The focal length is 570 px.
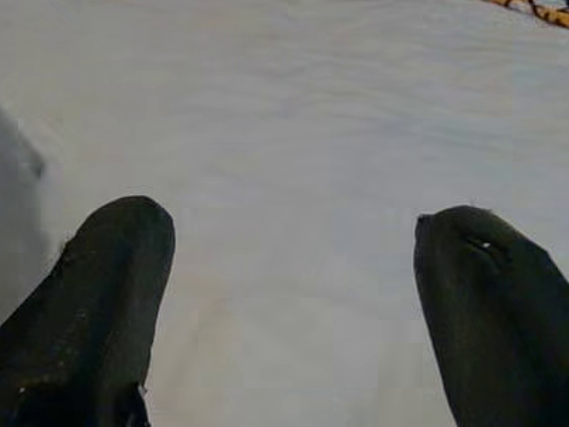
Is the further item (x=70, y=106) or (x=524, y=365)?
(x=70, y=106)

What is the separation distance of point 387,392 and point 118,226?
0.251 meters

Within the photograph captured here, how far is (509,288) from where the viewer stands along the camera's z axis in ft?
0.243

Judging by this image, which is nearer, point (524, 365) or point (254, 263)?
point (524, 365)

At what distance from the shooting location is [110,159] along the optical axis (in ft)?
1.554

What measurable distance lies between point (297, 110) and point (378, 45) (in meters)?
0.184

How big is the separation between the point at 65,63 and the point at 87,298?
63.1cm

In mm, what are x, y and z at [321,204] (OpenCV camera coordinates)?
(27, -7, 426)

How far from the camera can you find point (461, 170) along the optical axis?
0.466 m

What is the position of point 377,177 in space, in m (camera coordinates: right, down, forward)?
(0.073, -0.029, 0.454)

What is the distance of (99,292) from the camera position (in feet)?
0.228

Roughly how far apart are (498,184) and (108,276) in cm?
42.4

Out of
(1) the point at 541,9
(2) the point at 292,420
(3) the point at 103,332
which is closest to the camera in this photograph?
(3) the point at 103,332

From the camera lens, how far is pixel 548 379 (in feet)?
0.213

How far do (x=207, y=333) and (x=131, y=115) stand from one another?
280mm

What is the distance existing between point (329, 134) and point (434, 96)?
0.433 feet

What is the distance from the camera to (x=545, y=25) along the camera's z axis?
0.701 meters

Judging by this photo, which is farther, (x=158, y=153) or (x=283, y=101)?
(x=283, y=101)

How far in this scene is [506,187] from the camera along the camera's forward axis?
1.472ft

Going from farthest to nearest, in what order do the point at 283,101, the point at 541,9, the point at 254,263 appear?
the point at 541,9
the point at 283,101
the point at 254,263

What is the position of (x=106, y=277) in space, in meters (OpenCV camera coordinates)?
(-0.023, 0.008, 0.073)

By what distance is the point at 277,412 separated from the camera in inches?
11.61

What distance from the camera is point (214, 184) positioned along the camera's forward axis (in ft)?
1.459
